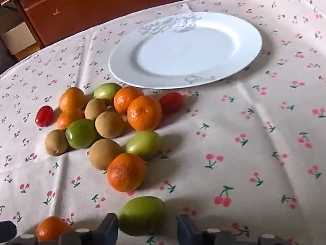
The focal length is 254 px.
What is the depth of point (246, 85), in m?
0.246
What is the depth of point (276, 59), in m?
0.261
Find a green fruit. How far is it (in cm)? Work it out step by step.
Pixel: (141, 215)
Endpoints: (140, 197), (143, 236)
Size in pixels = √((143 − 140)² + (236 − 197)²) = 39 px
Actual size ≈ 2.7 cm
Distance = focal length × actual size ÷ size in pixels = 254 × 2.7 ÷ 39 = 17.6 cm
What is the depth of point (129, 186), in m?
0.193
